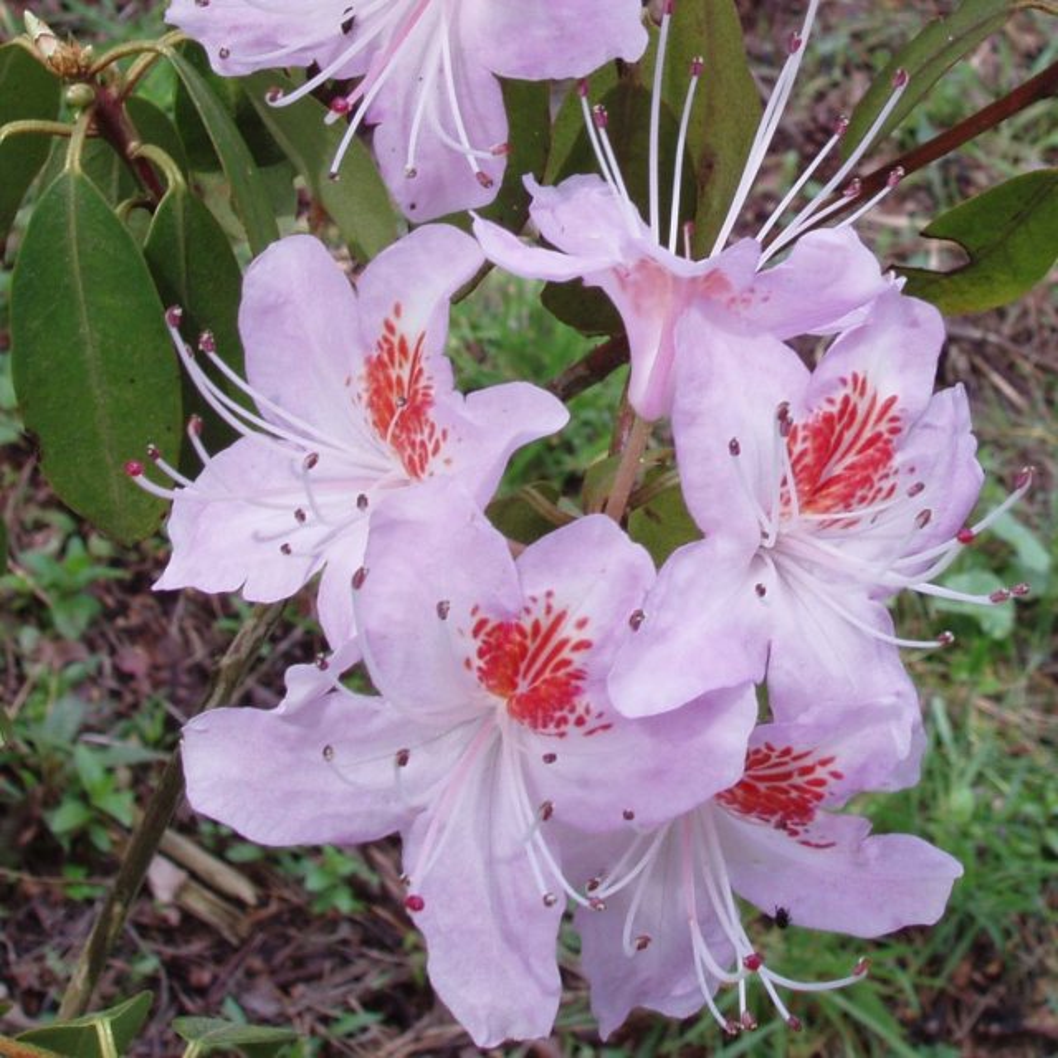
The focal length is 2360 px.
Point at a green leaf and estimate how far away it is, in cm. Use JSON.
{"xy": [91, 357], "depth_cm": 29.5}
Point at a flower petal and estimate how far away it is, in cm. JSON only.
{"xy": [486, 913], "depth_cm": 27.5}
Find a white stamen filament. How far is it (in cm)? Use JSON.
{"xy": [837, 179], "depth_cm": 27.7}
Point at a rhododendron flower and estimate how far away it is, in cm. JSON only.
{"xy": [476, 743], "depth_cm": 28.4}
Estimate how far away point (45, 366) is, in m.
0.296
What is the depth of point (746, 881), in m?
0.294
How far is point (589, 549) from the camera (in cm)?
26.2
